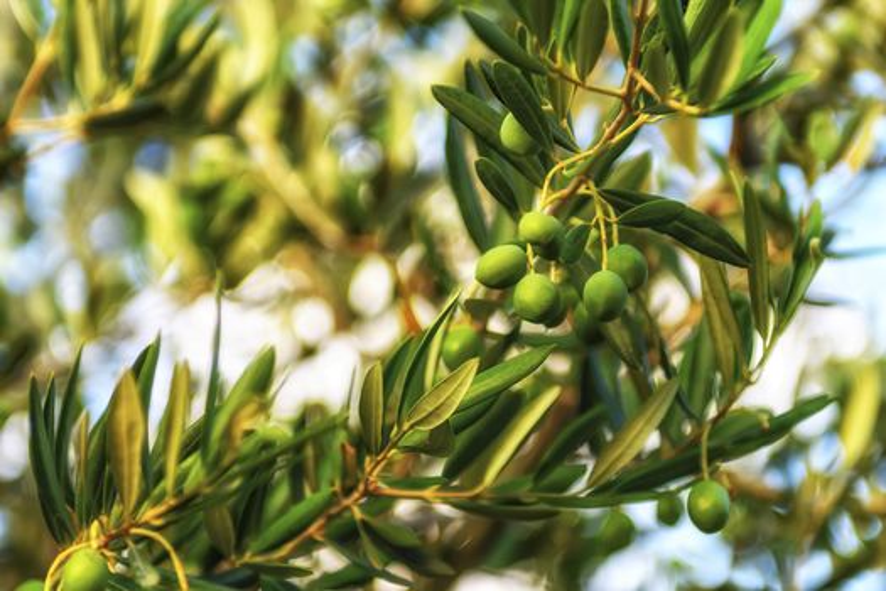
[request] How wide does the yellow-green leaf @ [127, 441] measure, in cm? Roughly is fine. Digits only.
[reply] 1
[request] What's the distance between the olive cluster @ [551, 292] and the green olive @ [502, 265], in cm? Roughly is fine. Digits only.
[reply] 2
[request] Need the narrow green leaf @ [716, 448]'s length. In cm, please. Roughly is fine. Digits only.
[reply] 8
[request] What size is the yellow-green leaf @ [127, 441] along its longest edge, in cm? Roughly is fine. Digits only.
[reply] 4
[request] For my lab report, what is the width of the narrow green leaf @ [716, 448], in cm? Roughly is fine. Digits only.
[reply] 1
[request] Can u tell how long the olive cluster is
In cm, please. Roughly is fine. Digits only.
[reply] 5
